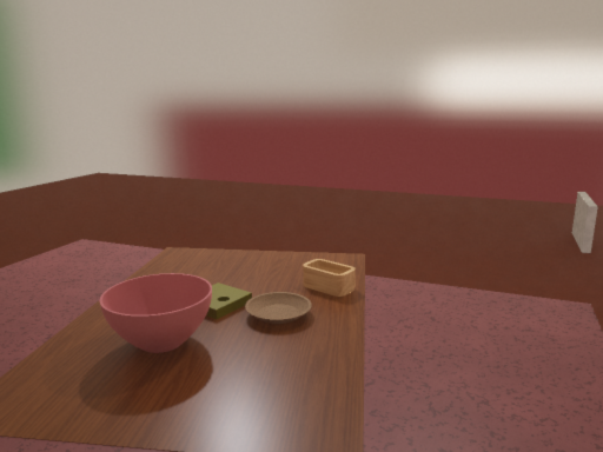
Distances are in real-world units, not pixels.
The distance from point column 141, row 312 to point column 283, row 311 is 0.173 m.
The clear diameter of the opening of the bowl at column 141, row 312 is 0.115 m.
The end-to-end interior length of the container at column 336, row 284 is 0.062 m.
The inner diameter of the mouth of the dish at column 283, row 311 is 0.077 m.
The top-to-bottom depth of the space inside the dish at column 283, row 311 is 0.011 m.
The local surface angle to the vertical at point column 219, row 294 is 85°.
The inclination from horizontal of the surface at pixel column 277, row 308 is 2°.
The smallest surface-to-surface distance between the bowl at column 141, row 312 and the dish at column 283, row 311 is 0.057 m.
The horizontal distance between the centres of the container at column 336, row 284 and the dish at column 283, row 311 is 0.115 m.
